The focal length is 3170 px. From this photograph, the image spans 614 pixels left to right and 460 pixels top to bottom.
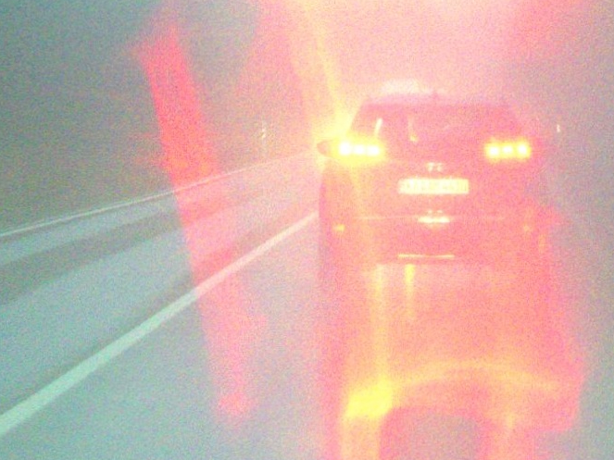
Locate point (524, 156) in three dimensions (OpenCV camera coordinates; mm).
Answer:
(1561, -519, 22770)

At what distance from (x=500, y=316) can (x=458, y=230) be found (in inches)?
27.2

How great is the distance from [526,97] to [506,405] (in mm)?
2206

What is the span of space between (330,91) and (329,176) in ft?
2.01

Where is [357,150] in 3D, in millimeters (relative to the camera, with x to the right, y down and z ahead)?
(358, -569, 22826)

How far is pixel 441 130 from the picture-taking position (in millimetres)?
22762

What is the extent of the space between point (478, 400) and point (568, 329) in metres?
0.82

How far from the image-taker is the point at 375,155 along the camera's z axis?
22.9m

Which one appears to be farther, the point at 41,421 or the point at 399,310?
the point at 399,310

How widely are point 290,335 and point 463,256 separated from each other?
136 centimetres

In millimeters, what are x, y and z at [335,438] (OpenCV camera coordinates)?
(209, 1489, 22868)

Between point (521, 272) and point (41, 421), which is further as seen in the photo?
point (521, 272)

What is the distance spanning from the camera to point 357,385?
903 inches

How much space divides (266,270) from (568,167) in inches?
90.2

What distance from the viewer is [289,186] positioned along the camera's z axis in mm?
22884

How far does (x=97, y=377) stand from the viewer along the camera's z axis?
56.9 ft

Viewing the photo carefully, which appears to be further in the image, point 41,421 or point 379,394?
point 379,394

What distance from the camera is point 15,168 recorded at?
39.4 meters

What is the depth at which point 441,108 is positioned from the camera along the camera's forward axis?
22797 mm

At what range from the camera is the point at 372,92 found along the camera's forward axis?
2279 centimetres

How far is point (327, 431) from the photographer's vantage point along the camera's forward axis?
902 inches
